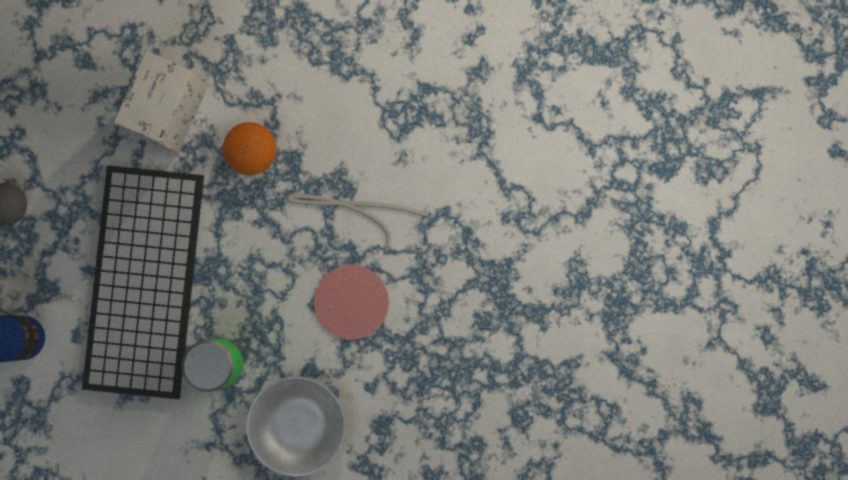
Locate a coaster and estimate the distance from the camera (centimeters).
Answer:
[351, 302], 228.1 centimeters

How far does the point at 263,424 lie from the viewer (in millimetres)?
2267

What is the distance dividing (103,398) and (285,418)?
0.804ft

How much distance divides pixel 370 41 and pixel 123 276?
45.7cm

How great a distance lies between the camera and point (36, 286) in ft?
7.499

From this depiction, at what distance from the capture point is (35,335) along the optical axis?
222.5 centimetres

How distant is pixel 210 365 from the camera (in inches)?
85.00

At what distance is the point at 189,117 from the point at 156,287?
0.230 m

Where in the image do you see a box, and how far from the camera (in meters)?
(161, 102), 2.135 meters

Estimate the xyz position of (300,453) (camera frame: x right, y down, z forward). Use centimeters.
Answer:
(-16.4, 28.4, 227.0)

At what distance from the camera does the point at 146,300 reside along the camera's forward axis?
2268 mm

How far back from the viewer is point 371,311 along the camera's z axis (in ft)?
7.480

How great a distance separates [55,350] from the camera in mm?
2282

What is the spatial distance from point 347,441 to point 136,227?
40.1 cm

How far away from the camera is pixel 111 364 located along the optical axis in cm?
226.4

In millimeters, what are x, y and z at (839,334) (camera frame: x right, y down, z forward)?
(556, 126, 2282)

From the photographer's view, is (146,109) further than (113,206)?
No

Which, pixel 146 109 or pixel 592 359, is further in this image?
pixel 592 359
